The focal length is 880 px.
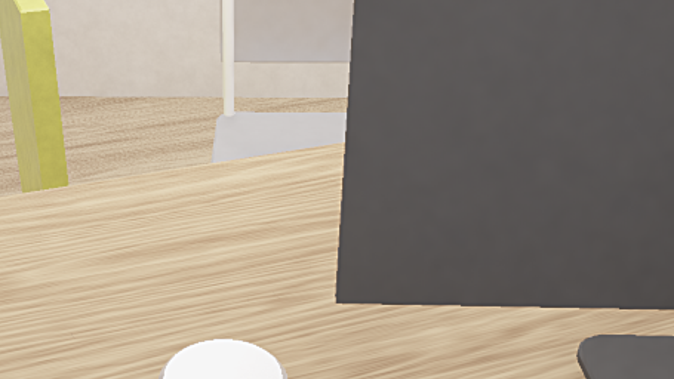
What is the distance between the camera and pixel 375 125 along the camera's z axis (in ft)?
1.61

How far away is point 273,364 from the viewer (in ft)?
1.89

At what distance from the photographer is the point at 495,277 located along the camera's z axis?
54.1cm

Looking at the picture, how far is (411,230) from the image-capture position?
0.52m

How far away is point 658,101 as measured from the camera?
49.6cm

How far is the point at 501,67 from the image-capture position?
480 mm

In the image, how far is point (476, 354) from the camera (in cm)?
65.9

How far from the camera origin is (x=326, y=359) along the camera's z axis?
64.2cm
